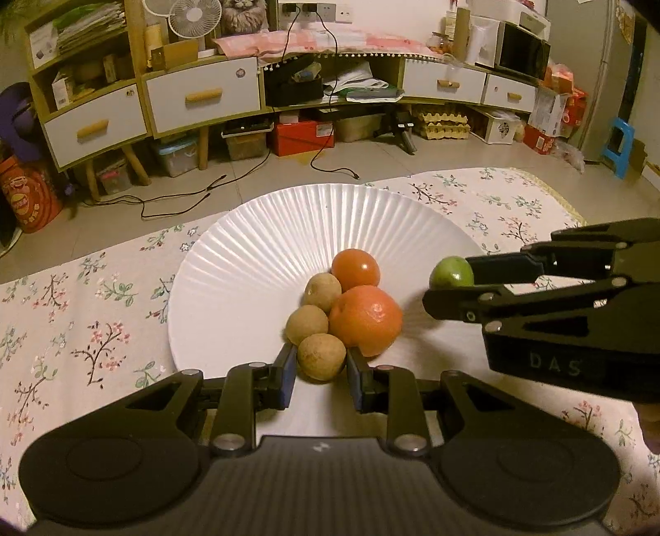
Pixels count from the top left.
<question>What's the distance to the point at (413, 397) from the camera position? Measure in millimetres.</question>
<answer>80 mm</answer>
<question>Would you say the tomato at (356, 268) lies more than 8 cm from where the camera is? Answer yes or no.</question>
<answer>Yes</answer>
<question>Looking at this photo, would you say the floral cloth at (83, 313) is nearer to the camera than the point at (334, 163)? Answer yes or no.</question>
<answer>Yes</answer>
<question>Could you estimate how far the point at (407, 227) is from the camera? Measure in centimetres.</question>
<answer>23.1 cm</answer>
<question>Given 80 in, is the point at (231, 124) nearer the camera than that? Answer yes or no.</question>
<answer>Yes</answer>
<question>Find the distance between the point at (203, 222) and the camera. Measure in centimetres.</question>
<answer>27.3 cm</answer>
